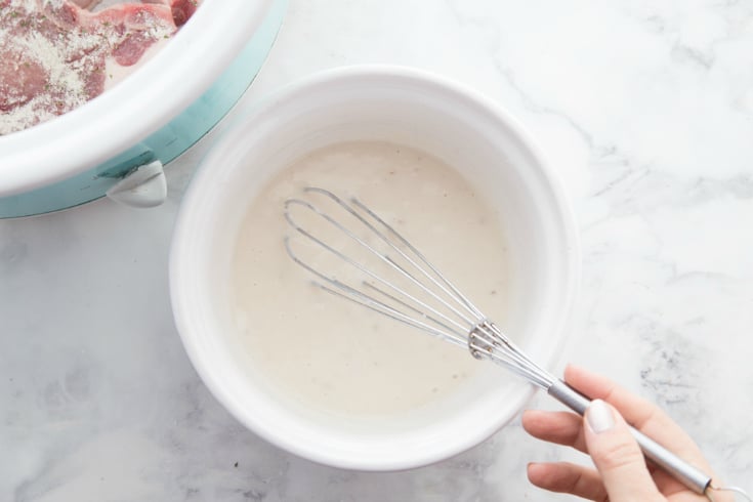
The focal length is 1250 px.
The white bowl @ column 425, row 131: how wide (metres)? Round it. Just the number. 0.20
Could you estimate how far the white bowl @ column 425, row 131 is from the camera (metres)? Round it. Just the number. 0.65
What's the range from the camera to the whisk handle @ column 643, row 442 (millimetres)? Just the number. 582
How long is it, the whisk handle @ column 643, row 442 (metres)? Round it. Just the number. 0.09
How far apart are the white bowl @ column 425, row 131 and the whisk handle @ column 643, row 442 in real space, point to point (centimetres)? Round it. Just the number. 19
